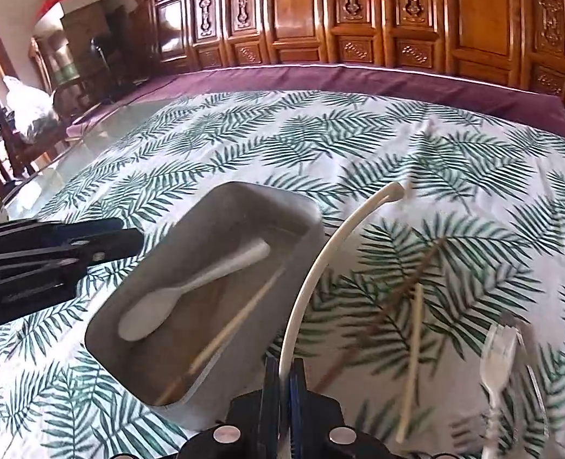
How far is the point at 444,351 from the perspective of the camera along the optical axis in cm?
21.5

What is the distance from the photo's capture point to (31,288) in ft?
0.374

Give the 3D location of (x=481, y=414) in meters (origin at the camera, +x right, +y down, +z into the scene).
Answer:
(0.139, 0.121, 0.173)

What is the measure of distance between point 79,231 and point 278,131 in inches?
14.92

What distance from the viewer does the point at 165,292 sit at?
11.26 inches

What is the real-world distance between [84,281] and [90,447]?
208mm

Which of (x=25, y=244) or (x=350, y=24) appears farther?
(x=350, y=24)

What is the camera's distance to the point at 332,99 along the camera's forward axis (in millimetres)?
581

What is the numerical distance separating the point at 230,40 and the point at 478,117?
48.23 inches

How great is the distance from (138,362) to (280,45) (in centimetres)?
133.4

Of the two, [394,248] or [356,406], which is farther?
[394,248]

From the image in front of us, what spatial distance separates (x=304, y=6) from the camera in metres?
1.106

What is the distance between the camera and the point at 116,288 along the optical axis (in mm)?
250

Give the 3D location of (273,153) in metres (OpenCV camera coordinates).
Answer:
(-0.013, -0.108, 0.466)

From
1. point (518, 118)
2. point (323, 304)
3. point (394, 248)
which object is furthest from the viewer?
point (518, 118)

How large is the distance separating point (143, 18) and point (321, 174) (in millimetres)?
1777

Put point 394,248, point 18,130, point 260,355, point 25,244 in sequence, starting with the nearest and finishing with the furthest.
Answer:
point 25,244 → point 260,355 → point 394,248 → point 18,130

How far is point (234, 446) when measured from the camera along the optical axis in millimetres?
67

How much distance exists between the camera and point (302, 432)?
0.074 metres

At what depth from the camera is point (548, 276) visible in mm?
240

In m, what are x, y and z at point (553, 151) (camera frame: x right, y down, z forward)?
(0.413, -0.143, 0.383)

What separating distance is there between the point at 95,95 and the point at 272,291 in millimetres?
1801

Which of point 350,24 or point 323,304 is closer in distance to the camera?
point 323,304
